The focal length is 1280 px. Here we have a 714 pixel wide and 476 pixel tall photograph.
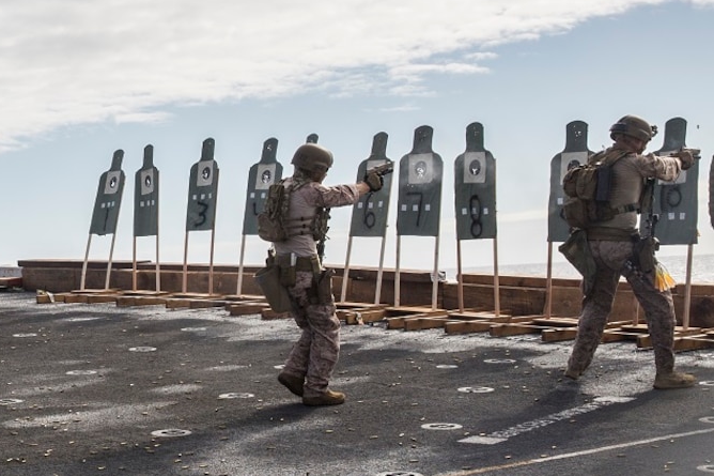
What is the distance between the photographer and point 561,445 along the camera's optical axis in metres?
8.90

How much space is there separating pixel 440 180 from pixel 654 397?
7.87m

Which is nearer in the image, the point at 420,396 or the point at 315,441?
the point at 315,441

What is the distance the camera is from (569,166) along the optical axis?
16.5m

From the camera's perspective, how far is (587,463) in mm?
8262

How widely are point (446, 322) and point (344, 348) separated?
1.89 metres

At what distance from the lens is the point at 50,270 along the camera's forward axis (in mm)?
26809

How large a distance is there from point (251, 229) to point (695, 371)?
10.6 m

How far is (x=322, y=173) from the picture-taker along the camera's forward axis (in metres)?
11.0

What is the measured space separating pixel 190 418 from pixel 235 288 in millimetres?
14496

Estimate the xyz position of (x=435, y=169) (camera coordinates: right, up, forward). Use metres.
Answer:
(1.12, 0.98, 18.37)

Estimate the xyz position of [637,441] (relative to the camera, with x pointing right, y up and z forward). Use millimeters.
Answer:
(1948, -1412, 8991)

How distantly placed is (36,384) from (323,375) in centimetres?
336

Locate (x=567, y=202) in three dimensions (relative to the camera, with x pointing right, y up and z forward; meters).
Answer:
(1.87, 0.31, 11.50)

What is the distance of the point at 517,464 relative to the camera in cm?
829

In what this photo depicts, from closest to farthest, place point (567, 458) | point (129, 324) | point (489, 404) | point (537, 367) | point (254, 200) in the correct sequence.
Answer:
point (567, 458), point (489, 404), point (537, 367), point (129, 324), point (254, 200)

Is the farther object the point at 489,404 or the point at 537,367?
the point at 537,367

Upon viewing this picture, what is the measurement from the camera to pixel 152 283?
2557 centimetres

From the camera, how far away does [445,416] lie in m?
10.2

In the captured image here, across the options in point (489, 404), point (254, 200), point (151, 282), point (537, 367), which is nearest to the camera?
point (489, 404)

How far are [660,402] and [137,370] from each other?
5.53 metres

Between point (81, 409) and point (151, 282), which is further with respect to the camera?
point (151, 282)

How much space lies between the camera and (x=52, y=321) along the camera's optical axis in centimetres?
1927
